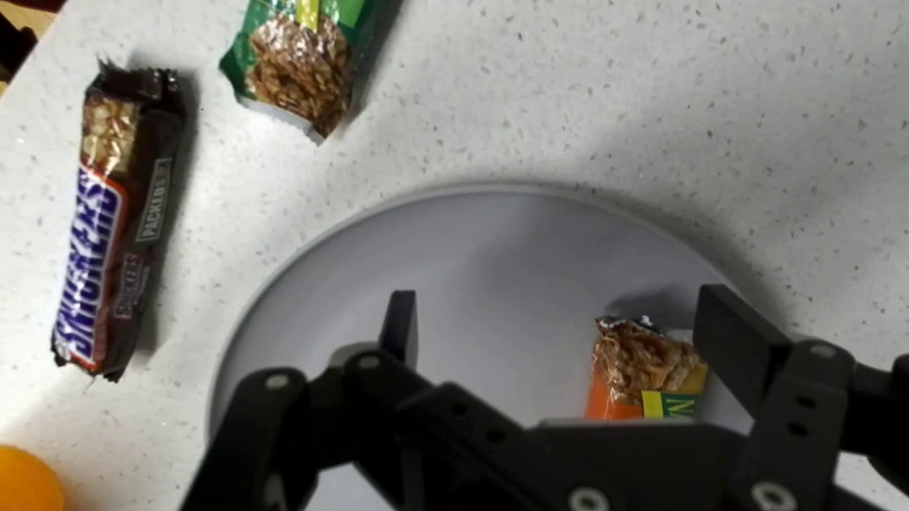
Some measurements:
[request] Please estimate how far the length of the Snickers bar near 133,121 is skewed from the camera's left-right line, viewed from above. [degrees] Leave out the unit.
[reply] 73
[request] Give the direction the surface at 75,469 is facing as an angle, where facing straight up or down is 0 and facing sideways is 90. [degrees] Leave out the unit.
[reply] 0
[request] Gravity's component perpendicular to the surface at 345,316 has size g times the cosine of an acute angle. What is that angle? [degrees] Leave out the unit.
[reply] 7
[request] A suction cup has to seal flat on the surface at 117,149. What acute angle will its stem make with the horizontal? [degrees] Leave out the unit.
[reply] 76
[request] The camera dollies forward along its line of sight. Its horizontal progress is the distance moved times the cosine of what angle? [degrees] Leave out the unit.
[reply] 72
